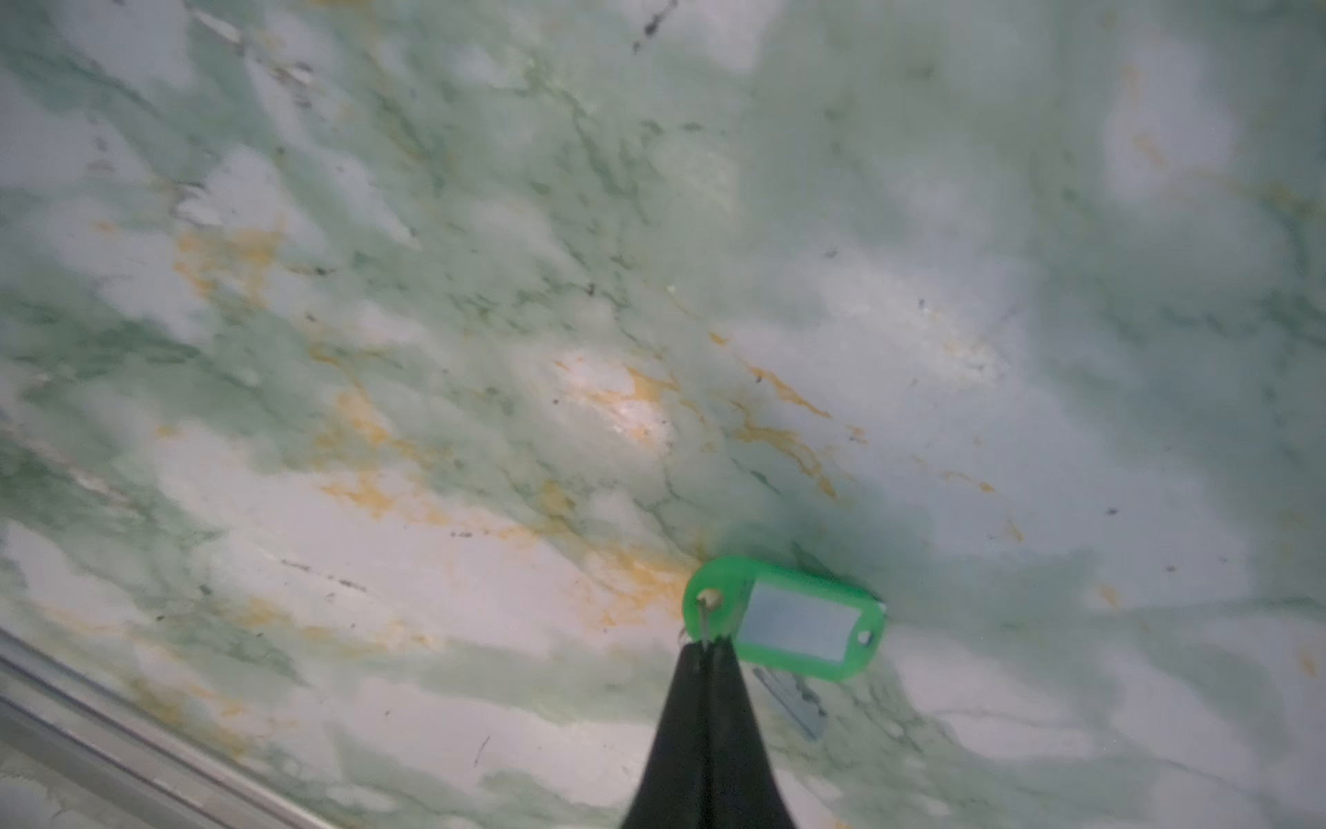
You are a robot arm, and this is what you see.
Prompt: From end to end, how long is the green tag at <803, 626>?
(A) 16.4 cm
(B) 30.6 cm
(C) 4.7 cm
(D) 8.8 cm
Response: C

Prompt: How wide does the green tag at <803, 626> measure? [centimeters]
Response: 2.2 cm

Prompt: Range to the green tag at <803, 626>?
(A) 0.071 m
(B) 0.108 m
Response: B

